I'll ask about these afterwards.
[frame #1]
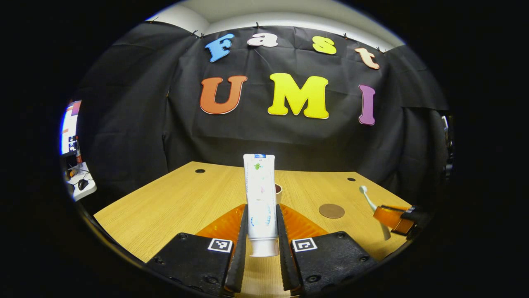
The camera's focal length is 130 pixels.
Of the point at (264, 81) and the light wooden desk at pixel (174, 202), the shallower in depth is the light wooden desk at pixel (174, 202).
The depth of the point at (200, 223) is 252 millimeters.
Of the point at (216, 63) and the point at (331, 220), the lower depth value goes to the point at (331, 220).
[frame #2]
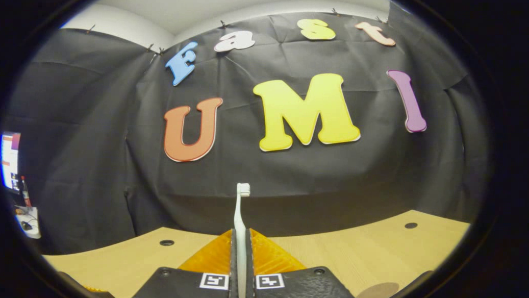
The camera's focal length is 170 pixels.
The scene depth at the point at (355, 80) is 540 millimeters.
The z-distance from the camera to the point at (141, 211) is 631 millimeters.
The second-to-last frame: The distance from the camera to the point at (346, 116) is 625 millimeters.
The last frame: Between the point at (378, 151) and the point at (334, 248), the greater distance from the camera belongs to the point at (378, 151).
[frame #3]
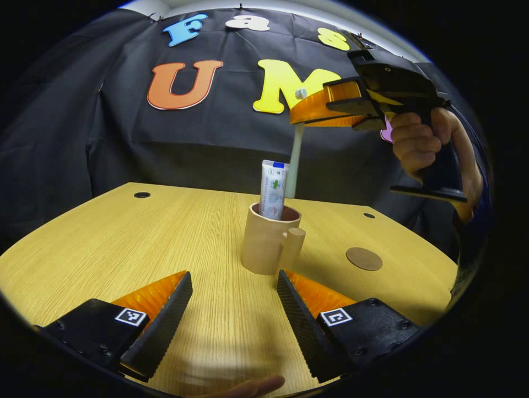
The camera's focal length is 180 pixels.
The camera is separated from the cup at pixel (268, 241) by 211 millimeters.
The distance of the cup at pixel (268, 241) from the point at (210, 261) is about 96 millimeters.
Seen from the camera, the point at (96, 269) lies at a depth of 133 millimeters.
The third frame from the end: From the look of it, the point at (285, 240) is 69 millimeters from the camera.
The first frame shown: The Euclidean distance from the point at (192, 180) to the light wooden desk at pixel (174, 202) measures 183 millimeters.
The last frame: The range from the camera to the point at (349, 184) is 682 millimeters.
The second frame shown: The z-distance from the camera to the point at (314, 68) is 605 millimeters.
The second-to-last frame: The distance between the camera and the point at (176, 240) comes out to 459 millimeters.
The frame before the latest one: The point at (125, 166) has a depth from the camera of 658 millimeters.
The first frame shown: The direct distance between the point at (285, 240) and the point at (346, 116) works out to 788 millimeters.
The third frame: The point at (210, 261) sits 234 millimeters from the camera.
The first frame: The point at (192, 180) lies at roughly 482 millimeters from the camera.
